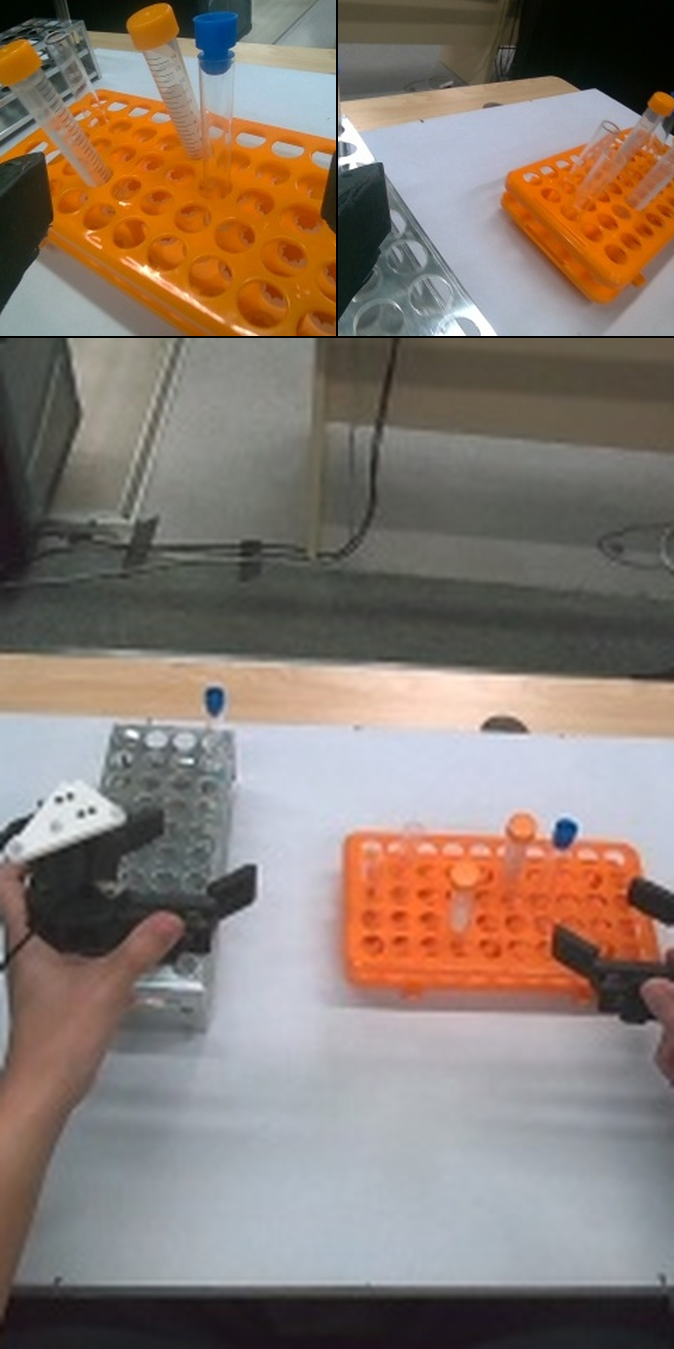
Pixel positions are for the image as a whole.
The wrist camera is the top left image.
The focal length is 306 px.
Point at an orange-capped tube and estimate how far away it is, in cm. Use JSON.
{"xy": [52, 108], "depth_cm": 14.5}
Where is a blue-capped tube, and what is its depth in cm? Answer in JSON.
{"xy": [216, 89], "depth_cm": 12.7}
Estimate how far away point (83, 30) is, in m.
0.357
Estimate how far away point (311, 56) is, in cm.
38.3
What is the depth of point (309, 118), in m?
0.265
